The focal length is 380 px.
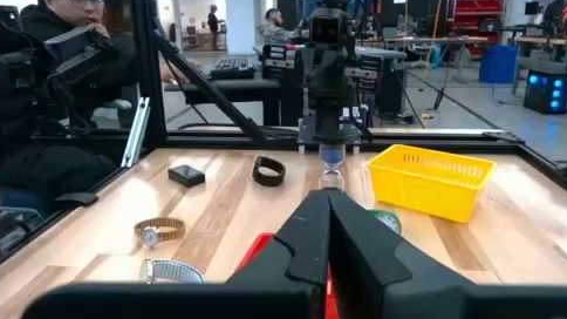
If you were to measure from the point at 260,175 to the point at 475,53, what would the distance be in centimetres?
478.6

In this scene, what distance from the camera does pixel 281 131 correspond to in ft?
2.729

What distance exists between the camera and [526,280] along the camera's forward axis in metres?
0.379

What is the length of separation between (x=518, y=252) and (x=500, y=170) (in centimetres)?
26.6

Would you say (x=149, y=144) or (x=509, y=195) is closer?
(x=509, y=195)

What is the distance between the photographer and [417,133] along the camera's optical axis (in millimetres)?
814

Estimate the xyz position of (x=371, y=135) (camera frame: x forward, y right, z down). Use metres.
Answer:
(0.769, 0.180, -0.049)

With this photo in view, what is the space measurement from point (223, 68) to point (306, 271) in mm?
1316

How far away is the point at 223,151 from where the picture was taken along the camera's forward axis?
0.775m

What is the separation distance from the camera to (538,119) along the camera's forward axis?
12.491ft

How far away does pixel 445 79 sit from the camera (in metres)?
4.511

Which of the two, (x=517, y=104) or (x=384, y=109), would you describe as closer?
(x=384, y=109)

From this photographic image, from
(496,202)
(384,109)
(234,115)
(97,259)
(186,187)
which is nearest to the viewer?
(97,259)

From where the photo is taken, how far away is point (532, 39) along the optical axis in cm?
412.6

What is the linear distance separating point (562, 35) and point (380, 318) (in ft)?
17.270

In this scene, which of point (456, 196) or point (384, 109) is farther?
point (384, 109)

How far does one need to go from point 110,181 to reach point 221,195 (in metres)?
0.200

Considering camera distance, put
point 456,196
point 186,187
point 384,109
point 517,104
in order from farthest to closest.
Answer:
point 517,104 > point 384,109 > point 186,187 > point 456,196

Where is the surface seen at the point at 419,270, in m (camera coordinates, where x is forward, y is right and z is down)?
(0.063, 0.022, 0.018)

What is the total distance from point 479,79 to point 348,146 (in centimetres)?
477.1

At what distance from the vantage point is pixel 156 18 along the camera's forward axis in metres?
0.725

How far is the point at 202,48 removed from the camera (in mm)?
4239

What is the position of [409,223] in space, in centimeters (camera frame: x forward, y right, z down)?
(49.1, 16.2, 8.2)
